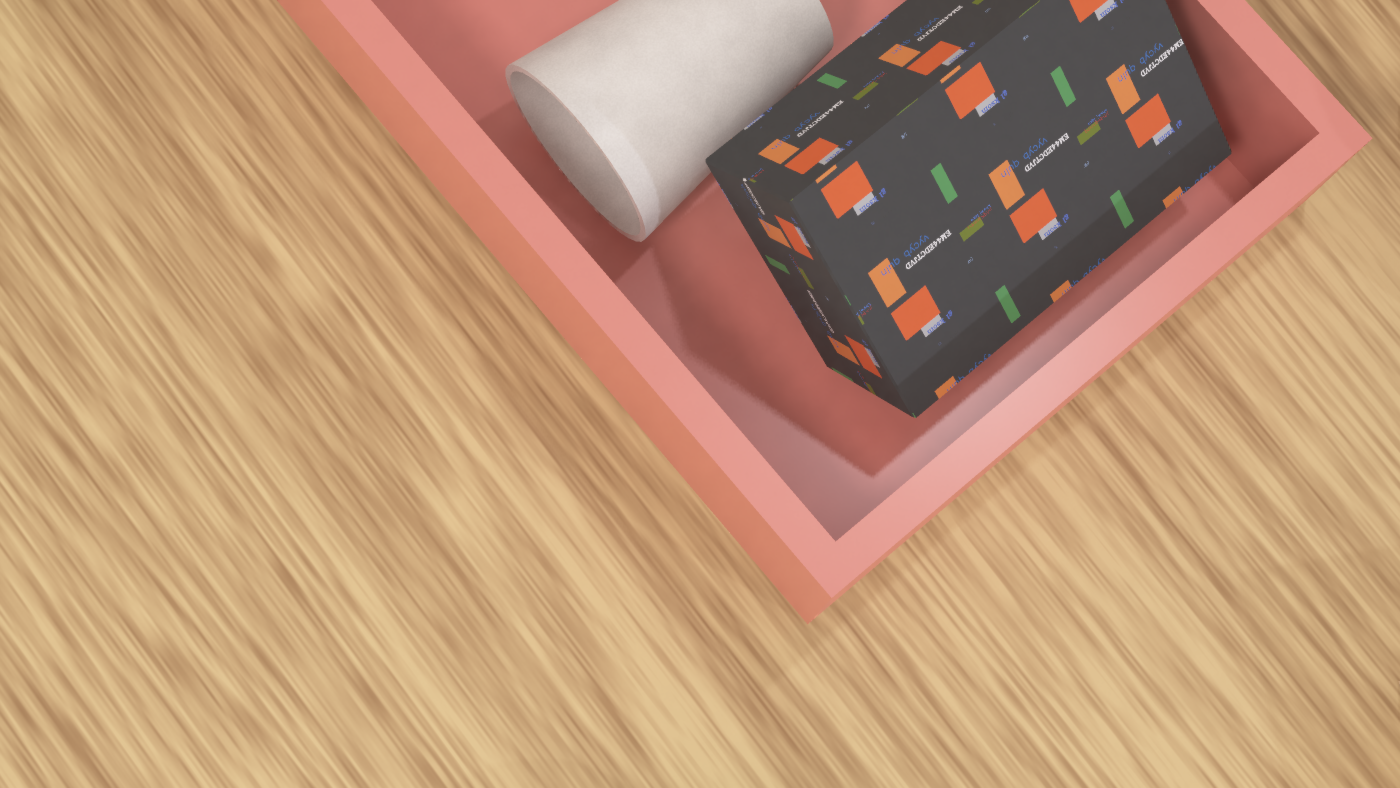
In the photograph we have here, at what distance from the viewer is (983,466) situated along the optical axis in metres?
0.79

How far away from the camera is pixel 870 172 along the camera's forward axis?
2.533 ft

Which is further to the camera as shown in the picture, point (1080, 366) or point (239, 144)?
point (239, 144)

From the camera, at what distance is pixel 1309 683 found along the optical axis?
85.3cm

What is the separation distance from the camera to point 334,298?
86.2 cm

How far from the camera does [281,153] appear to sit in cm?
87.3

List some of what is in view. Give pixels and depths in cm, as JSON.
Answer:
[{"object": "cup", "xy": [660, 94], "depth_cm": 80.5}]

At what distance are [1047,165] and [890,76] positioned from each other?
0.07 meters

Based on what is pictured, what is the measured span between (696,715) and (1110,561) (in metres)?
0.17

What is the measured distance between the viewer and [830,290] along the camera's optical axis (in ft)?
2.60

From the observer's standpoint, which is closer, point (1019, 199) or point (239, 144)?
point (1019, 199)

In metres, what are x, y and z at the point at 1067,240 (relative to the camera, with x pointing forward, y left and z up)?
(0.820, -0.132, 0.055)

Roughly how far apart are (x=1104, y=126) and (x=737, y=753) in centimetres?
26.3

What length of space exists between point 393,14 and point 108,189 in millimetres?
128

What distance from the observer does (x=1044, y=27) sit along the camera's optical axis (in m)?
0.79

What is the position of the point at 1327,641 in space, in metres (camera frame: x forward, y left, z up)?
(0.857, -0.236, -0.093)

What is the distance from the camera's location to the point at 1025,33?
2.571 feet
